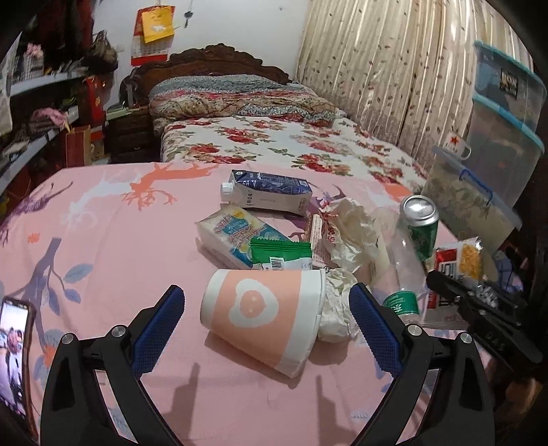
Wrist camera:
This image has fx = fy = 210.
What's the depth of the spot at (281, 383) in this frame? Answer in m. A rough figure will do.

0.14 m

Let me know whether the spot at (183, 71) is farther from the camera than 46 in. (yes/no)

yes

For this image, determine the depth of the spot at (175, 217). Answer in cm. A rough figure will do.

28 cm

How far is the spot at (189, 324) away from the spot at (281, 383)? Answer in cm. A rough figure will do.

10 cm

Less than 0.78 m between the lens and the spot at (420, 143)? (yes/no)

no

